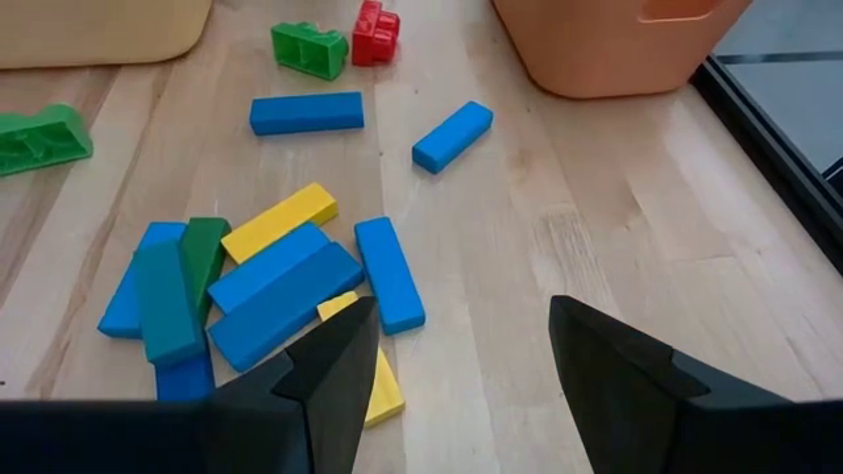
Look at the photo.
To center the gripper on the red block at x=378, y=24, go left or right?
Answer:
In the photo, the red block at x=378, y=24 is found to the left of the gripper.
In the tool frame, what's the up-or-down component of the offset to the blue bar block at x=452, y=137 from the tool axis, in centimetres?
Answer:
The end-effector-frame vertical offset from the gripper line to the blue bar block at x=452, y=137 comes out to 1.3 cm up.
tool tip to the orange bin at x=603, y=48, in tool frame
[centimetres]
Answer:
Along the gripper's own axes, the orange bin at x=603, y=48 is offset from the fingertips by 12.7 cm right, 7.8 cm up and 26.3 cm forward.
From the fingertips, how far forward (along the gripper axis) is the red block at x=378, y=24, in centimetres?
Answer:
In the gripper's forward direction, the gap from the tips to the red block at x=378, y=24 measures 34.9 cm.
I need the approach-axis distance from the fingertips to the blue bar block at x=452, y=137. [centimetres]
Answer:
The approach depth from the fingertips to the blue bar block at x=452, y=137 is about 24.1 cm.
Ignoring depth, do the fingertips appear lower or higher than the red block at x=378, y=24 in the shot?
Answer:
In the shot, the fingertips appear lower than the red block at x=378, y=24.
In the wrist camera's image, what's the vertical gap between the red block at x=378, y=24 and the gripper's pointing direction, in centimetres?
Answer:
The up/down offset of the red block at x=378, y=24 from the tool axis, in the gripper frame, is 10.4 cm up.
